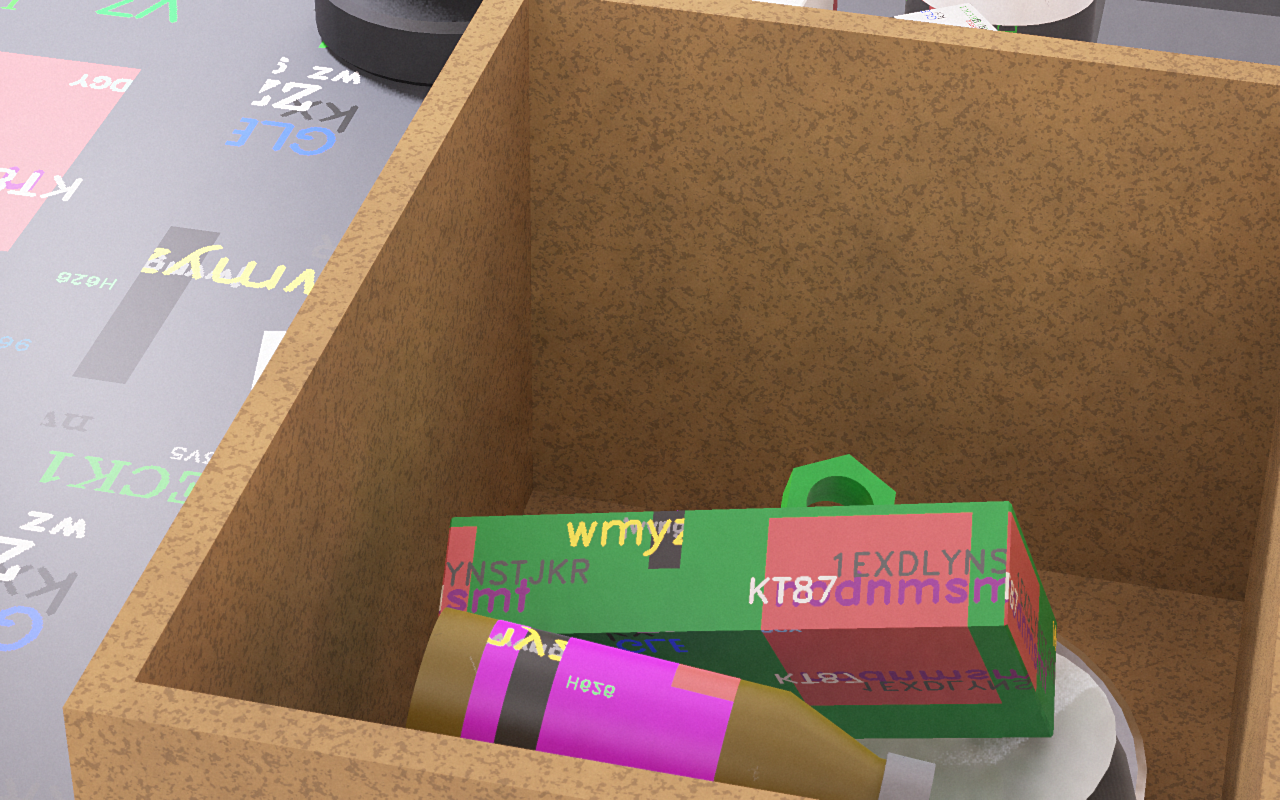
Q1. Any idea how far the box @ column 793, row 604 is from pixel column 929, row 59? A rough figure will do. Write numbers in words.
A1. ten inches

Q2. From this vantage point, how far off is the box @ column 793, row 604? A rough figure will do. Write numbers in words.
A2. thirty-three inches

Q3. How far back from the lens is pixel column 929, row 59? A rough figure will do. Write numbers in words.
A3. forty inches

Q4. What is the Euclidean distance between pixel column 974, row 372 and pixel column 433, row 211? A rough figure will do. Write numbers in words.
A4. nine inches

Q5. Give me the depth of pixel column 720, row 234. A rough figure will do. Write numbers in words.
A5. forty-two inches

Q6. Please verify whether the lens is less than 80 inches from pixel column 311, row 266.
A6. yes

Q7. Pixel column 821, row 0 from pixel column 311, row 266, distance? A rough figure will do. Write numbers in words.
A7. ten inches

Q8. If you measured straight from pixel column 720, row 234 to pixel column 633, row 123 with a ruler, what would you get? A rough figure will do. Write numbers in words.
A8. two inches

